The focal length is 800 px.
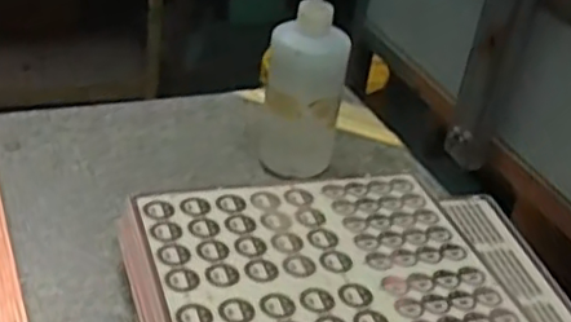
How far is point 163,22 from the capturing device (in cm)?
154.4

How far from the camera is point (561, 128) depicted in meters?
0.641

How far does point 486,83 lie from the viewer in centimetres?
70.0

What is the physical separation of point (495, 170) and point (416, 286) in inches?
6.95

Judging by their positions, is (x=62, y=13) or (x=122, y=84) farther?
(x=62, y=13)

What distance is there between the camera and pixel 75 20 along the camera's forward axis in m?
1.876

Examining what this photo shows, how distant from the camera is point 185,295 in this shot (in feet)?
1.786

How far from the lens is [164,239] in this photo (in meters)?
0.590

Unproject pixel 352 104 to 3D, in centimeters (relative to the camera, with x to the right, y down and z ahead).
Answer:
(7.6, -6.5, 90.6)

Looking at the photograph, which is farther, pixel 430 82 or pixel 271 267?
pixel 430 82

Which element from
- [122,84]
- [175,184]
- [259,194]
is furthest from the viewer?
[122,84]

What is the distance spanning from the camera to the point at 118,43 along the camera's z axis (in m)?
1.845

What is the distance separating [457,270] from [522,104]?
6.45 inches

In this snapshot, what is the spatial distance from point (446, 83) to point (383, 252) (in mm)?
228

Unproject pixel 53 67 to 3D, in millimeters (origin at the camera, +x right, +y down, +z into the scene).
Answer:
(-484, -194, 1649)

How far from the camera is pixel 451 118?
770mm

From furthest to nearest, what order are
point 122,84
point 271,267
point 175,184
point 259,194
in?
point 122,84 → point 175,184 → point 259,194 → point 271,267

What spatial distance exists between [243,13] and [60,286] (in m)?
1.494

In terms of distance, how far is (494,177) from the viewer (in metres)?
0.715

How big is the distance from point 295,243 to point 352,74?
14.75 inches

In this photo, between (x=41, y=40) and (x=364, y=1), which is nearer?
(x=364, y=1)

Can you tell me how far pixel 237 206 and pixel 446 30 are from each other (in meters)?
0.278

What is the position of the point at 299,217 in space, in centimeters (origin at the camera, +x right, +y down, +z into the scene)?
(1.1, 4.5, 63.8)
